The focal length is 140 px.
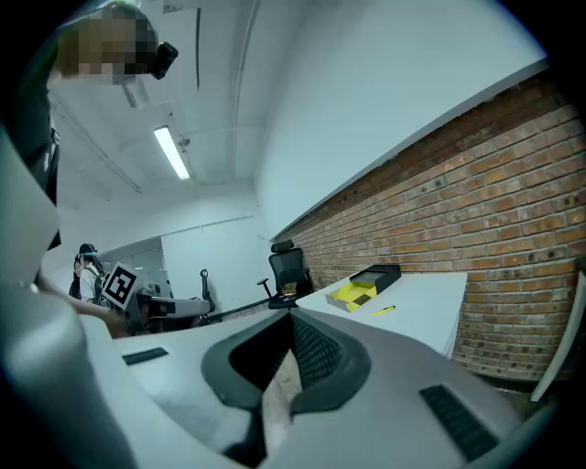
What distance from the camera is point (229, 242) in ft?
9.69

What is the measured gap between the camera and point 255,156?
2.57 meters

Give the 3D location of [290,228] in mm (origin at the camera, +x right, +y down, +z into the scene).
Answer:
(-43, -153, 2228)

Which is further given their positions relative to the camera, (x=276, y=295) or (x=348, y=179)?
(x=276, y=295)

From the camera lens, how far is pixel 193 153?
191.8cm

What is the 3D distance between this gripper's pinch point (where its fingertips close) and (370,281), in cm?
72.1

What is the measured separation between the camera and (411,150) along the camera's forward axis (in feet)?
1.72

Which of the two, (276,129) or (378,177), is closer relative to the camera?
(378,177)

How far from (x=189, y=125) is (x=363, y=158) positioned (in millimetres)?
2288

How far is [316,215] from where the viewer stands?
1496 mm

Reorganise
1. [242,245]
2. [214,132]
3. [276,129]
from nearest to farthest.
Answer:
[276,129] < [214,132] < [242,245]

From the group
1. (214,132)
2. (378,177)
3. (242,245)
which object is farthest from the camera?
(242,245)

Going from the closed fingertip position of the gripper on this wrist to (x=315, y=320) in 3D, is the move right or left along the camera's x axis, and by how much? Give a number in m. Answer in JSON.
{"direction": "right", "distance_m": 0.022}

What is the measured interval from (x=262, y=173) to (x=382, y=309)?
271.9 cm

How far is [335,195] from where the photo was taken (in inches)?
45.34

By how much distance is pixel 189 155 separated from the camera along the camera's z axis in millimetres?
1910

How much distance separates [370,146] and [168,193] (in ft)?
13.24

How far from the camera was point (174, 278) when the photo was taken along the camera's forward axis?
241.0 cm

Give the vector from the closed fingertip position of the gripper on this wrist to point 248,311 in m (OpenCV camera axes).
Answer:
(-0.948, 1.524, 2.576)

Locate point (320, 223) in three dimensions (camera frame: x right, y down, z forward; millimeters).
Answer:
(288, -152, 1471)

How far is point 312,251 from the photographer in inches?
68.22

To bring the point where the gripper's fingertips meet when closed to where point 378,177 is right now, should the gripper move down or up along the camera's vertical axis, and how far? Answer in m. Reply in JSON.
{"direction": "up", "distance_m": 0.438}

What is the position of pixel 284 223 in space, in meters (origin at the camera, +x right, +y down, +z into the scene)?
(-0.134, -0.222, 2.031)

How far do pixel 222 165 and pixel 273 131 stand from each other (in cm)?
151.5

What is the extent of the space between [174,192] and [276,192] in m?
2.76

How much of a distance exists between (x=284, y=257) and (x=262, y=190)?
5.098 ft

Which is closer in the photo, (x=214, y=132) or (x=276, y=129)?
(x=276, y=129)
